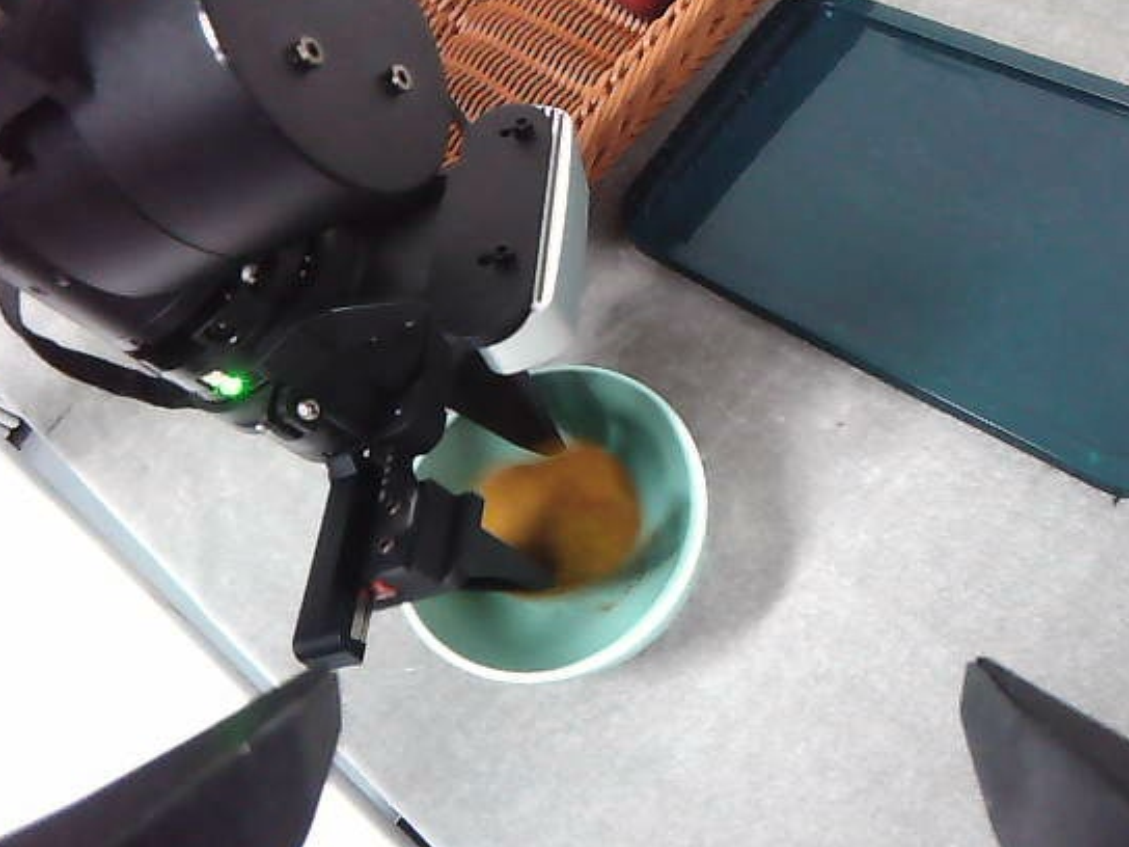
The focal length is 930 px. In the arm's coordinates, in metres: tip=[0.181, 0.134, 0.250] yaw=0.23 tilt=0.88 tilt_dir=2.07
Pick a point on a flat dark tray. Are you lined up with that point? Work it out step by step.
Flat dark tray: pixel (968, 229)
Spot straight below the gripper: (847, 845)
Error right in the image: about 0.070 m
Error up in the image: about 0.238 m
Image right, in the arm's axes = (cos(yaw), sin(yaw)) = (cos(0.23), sin(0.23)) = (0.974, 0.228)
Image up, in the arm's axes = (-sin(yaw), cos(yaw)) = (-0.228, 0.974)
Move = error right * image right + error up * image up = 0.070 * (0.974, 0.228) + 0.238 * (-0.228, 0.974) = (0.014, 0.248) m
Goal = tip + move = (0.181, 0.134) + (0.014, 0.248) = (0.195, 0.382) m
Distance to move = sqrt(0.014^2 + 0.248^2) = 0.248 m
Lined up (within 0.02 m)? 0.248 >= 0.02, so no
